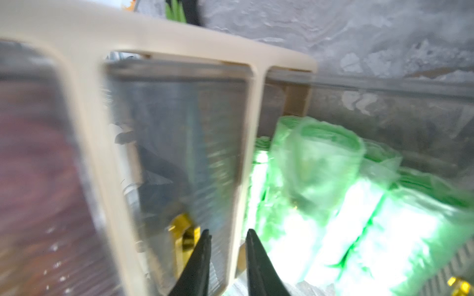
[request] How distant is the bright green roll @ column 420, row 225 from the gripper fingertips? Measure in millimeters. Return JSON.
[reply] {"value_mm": 96}
